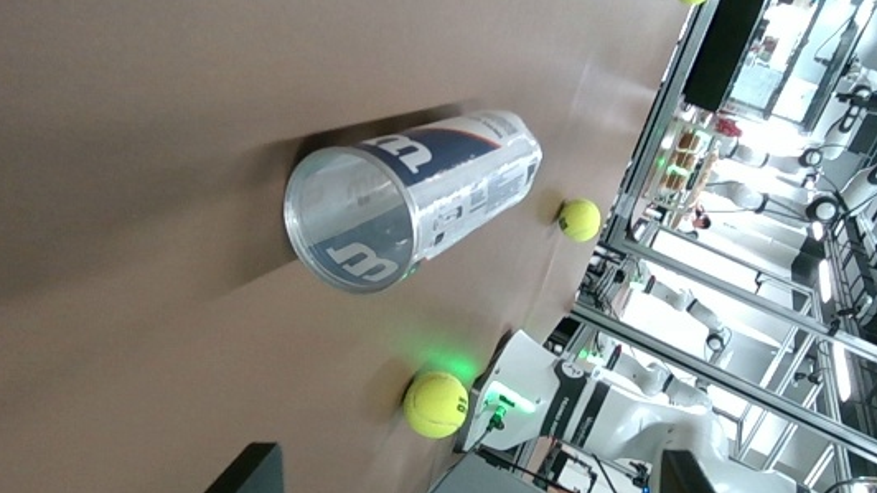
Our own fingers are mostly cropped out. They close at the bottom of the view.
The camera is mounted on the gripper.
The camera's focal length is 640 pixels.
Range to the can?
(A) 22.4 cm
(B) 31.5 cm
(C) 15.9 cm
B
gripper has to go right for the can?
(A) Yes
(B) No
B
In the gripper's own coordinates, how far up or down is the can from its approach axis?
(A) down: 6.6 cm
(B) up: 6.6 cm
B
